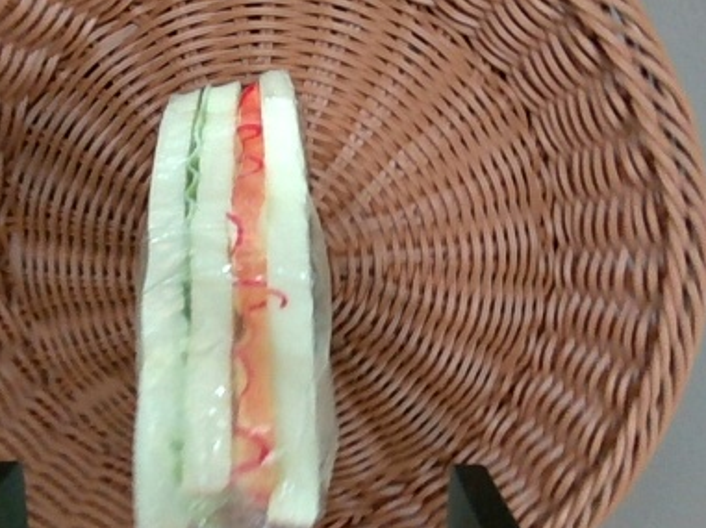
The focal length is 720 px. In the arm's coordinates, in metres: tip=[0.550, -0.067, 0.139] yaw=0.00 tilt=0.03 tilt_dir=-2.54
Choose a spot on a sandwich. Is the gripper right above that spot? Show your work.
Sandwich: pixel (230, 328)
Where the gripper would land: (250, 433)
Error right in the picture ≈ -0.006 m
Error up in the picture ≈ 0.023 m
Picture right, in the arm's axes = (cos(yaw), sin(yaw)) = (cos(0.00), sin(0.00)) = (1.000, 0.000)
Picture up, in the arm's axes = (-sin(yaw), cos(yaw)) = (0.000, 1.000)
Move = error right * picture right + error up * picture up = -0.006 * (1.000, 0.000) + 0.023 * (0.000, 1.000) = (-0.006, 0.023) m
Target = tip + move = (0.550, -0.067) + (-0.006, 0.023) = (0.544, -0.044) m
Length of the move = sqrt((-0.006)^2 + 0.023^2) = 0.024 m
Lined up (within 0.02 m)? 0.024 >= 0.02, so no
